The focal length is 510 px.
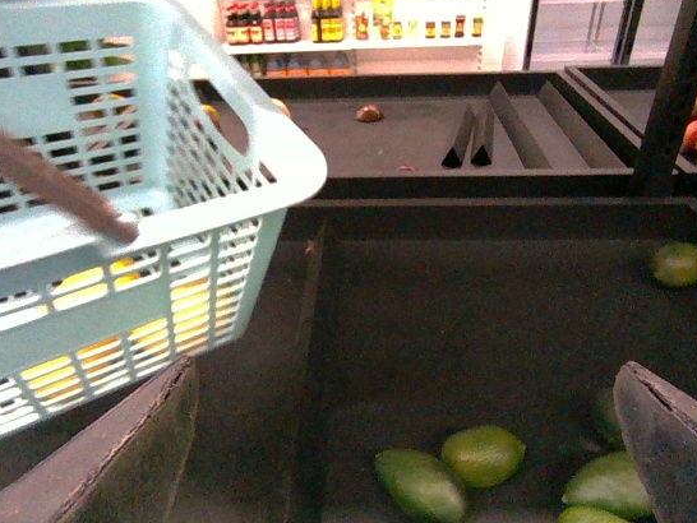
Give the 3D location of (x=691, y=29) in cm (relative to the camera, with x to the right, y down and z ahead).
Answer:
(47.7, -32.3, 68.7)

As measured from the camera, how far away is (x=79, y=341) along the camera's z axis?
273 millimetres

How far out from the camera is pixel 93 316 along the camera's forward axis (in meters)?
0.265

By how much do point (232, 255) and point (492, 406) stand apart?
41.0 centimetres

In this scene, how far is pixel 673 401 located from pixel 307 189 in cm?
20.4

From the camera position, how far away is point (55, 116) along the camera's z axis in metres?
0.415

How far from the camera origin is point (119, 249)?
0.216 metres

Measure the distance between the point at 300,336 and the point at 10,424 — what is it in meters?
0.286

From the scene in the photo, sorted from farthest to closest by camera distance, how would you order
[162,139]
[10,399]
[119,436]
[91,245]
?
[162,139], [10,399], [91,245], [119,436]

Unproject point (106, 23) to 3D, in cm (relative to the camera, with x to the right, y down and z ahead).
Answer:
(-18.6, -18.4, 39.5)

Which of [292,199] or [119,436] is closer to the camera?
[119,436]

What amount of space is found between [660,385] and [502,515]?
44.3 cm

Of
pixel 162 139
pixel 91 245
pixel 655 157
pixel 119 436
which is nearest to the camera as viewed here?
pixel 119 436

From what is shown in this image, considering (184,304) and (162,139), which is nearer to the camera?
(184,304)

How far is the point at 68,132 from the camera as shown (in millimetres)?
430

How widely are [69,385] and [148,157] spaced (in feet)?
0.776

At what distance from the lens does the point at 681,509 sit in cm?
8.0

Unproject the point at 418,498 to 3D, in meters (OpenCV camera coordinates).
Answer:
(0.062, 0.212, 0.450)

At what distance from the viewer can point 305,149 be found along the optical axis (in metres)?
0.284

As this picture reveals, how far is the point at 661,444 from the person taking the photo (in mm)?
84

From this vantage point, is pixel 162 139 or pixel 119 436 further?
pixel 162 139

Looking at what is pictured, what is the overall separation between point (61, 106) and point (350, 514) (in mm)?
437

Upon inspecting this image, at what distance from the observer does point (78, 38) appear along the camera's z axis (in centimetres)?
39.2
